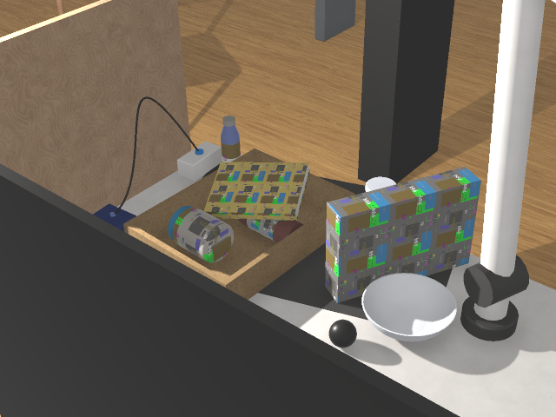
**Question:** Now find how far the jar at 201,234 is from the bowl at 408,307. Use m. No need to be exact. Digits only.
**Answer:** 0.4

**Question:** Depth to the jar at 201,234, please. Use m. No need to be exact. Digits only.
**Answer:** 1.6

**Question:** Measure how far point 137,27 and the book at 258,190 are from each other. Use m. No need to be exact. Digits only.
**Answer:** 0.5

